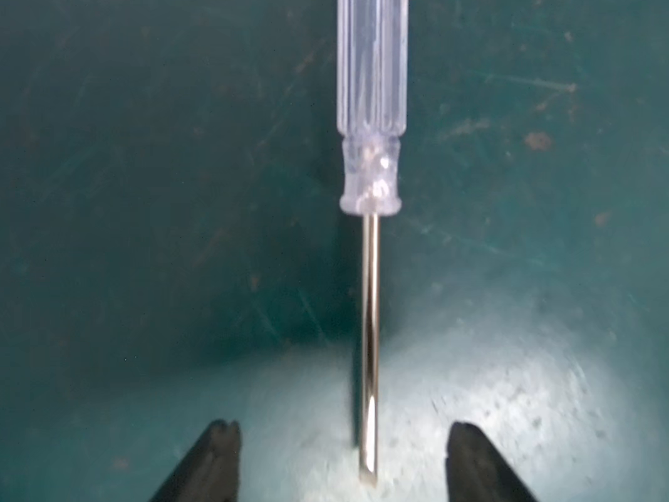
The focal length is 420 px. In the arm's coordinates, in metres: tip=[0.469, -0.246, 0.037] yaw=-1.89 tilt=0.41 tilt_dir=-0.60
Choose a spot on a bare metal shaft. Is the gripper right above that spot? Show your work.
Bare metal shaft: at (369, 387)
Where the gripper would land: (334, 393)
Error right in the picture ≈ 0.009 m
Error up in the picture ≈ 0.003 m
Picture right, in the arm's axes = (cos(yaw), sin(yaw)) = (cos(-1.89), sin(-1.89)) = (-0.314, -0.949)
Picture up, in the arm's axes = (-sin(yaw), cos(yaw)) = (0.949, -0.314)
Move = error right × picture right + error up × picture up = 0.009 × (-0.314, -0.949) + 0.003 × (0.949, -0.314) = (0.000, -0.009) m
Target = tip + move = (0.469, -0.246) + (0.000, -0.009) = (0.469, -0.255) m
Distance to move = √(0.000² + (-0.009)²) = 0.009 m
Lined up (within 0.02 m)? 0.009 < 0.02, so yes
